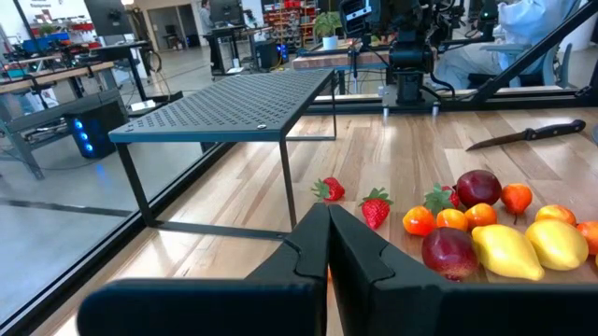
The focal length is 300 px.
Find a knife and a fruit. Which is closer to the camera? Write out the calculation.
Knife: at (551, 131), depth: about 54.3 cm
Fruit: at (507, 256), depth: about 26.6 cm
Depths: 26.6 < 54.3
Closer: fruit
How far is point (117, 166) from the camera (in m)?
2.804
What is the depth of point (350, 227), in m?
0.084
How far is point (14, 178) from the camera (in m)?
2.817
